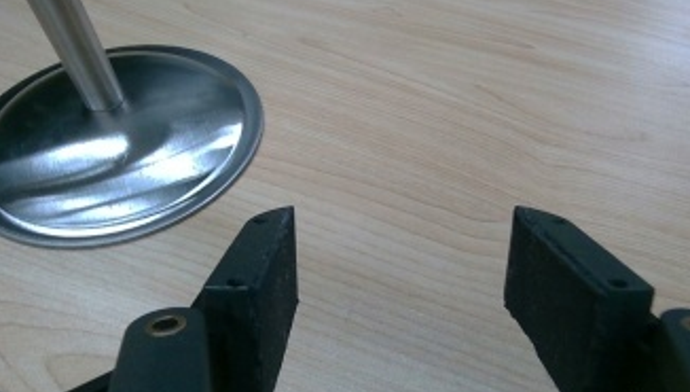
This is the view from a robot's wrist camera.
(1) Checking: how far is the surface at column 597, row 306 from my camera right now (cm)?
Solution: Maybe 6.8 cm.
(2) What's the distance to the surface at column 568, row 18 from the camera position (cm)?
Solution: About 32.1 cm from the camera.
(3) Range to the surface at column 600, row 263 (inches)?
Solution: 2.9 in.
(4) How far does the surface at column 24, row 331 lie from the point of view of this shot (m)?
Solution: Looks like 0.175 m.
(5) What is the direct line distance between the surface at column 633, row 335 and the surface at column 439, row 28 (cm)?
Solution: I'd say 27.7 cm.
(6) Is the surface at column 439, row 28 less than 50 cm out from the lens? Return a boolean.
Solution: True
